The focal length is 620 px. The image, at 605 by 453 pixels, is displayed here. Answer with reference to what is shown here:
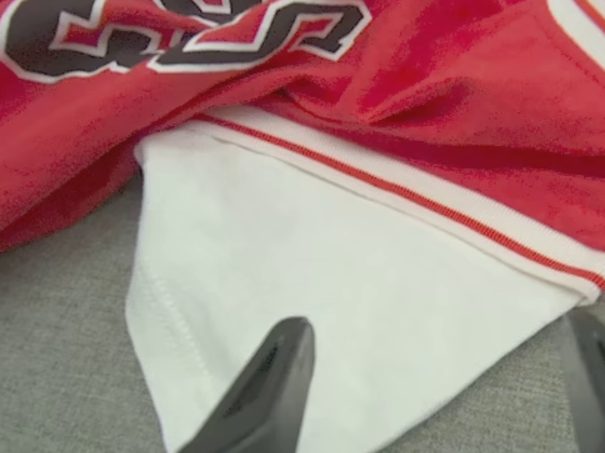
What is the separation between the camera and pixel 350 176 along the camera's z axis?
202 millimetres

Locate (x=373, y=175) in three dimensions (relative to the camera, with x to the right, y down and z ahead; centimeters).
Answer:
(2.3, -1.6, 20.0)

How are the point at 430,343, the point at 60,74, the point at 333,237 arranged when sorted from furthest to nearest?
1. the point at 60,74
2. the point at 333,237
3. the point at 430,343

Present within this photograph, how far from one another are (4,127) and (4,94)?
0.046ft

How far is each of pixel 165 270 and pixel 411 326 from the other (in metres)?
0.074

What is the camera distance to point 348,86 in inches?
7.85

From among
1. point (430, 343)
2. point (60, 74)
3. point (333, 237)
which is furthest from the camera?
point (60, 74)

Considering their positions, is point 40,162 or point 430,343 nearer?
point 430,343

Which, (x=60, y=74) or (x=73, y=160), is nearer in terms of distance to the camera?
(x=73, y=160)

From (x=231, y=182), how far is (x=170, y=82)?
35mm

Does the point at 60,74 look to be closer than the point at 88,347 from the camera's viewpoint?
No

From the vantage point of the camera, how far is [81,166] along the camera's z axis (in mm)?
208

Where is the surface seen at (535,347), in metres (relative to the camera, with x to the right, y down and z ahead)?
(0.065, 0.034, 0.163)

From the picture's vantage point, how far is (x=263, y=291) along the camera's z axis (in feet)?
0.605

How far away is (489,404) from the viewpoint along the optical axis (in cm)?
15.8

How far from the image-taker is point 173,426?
176mm

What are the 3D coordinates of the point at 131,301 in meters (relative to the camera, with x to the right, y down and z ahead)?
(-0.050, 0.023, 0.195)

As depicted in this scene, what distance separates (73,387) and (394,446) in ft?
0.328

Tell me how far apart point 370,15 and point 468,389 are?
0.125 metres

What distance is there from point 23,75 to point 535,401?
7.87 inches

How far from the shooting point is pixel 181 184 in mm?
201

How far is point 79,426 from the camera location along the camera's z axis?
18.8 cm

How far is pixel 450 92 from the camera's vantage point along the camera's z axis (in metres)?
0.183
